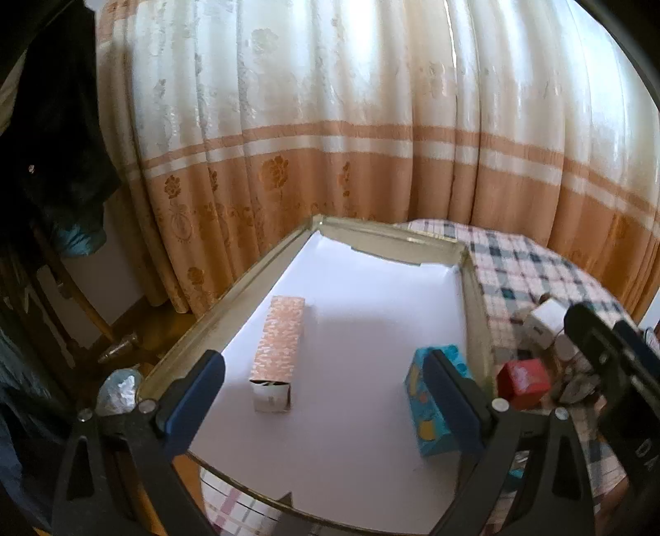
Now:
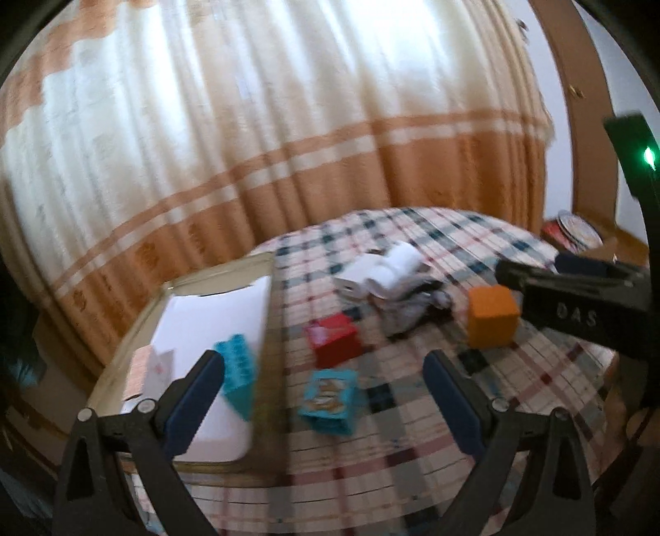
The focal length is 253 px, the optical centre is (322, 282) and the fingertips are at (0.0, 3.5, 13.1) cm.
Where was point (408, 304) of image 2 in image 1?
[589, 381]
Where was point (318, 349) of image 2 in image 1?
[519, 396]
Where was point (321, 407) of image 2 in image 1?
[518, 467]
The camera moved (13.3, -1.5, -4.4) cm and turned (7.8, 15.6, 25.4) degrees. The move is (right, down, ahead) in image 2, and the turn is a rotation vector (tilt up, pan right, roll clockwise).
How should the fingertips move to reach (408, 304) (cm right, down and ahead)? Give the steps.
In image 1: (589, 381)
Lens distortion: too large to triangulate
Depth: about 20.3 cm
Right of the camera: about 7.2 cm
Down from the camera: about 1.8 cm
Offset = (right, down, depth) - fingertips = (7.2, 1.8, 20.3) - (0.0, 3.5, 13.1) = (7.2, -1.7, 7.2) cm
Is that point where the fingertips would close? no
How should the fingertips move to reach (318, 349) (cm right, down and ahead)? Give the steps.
In image 1: (519, 396)
Lens distortion: too large to triangulate
Depth: about 20.2 cm
Right of the camera: about -0.3 cm
Down from the camera: about 5.5 cm
Offset = (right, down, depth) - fingertips = (-0.3, 5.5, 20.2) - (0.0, 3.5, 13.1) = (-0.3, 2.0, 7.1) cm
Is that point where the fingertips would close? no
